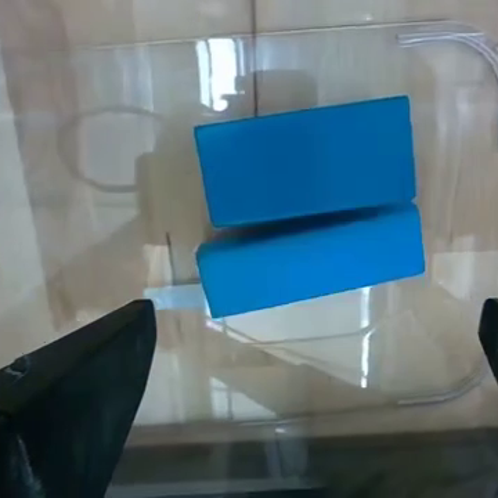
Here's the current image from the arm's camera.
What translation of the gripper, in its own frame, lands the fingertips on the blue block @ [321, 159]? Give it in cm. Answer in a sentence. Your fingertips get to the blue block @ [321, 159] if you move the hand 0.1 cm left, 3.4 cm up and 3.2 cm forward.
